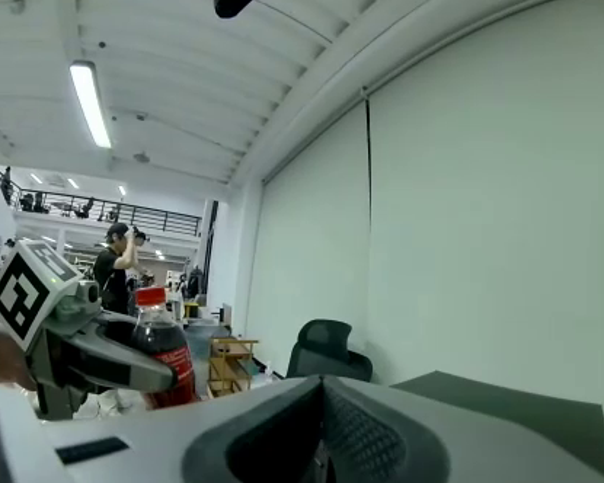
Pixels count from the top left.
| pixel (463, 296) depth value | 26.2in |
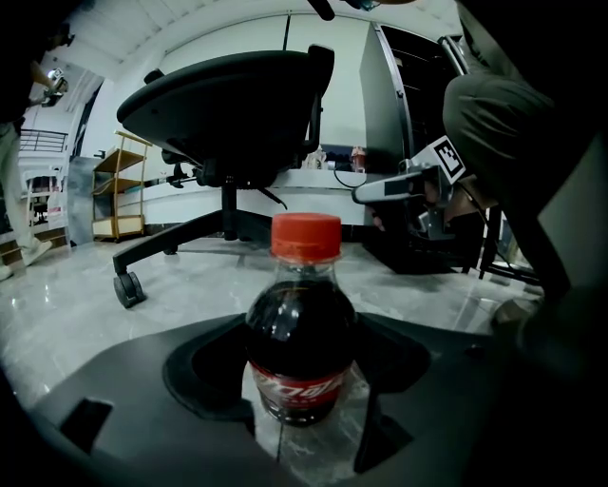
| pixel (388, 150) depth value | 17.8in |
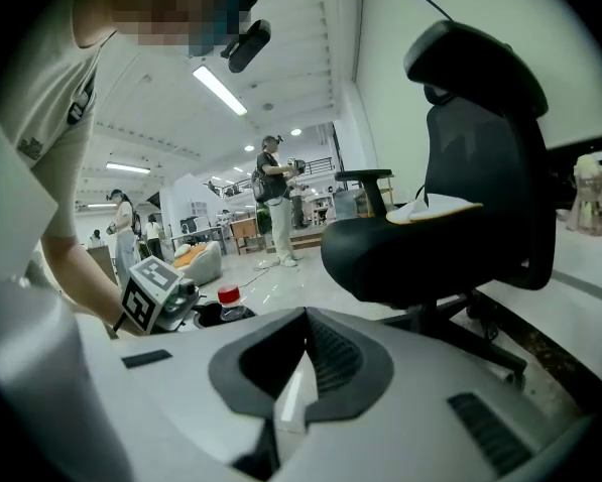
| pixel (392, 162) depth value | 57.7in |
